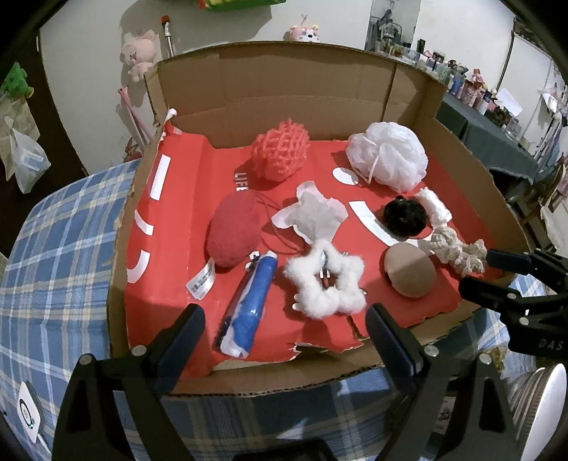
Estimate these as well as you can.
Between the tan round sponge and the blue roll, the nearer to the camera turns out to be the blue roll.
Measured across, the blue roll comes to 17 millimeters.
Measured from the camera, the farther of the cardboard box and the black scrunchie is the cardboard box.
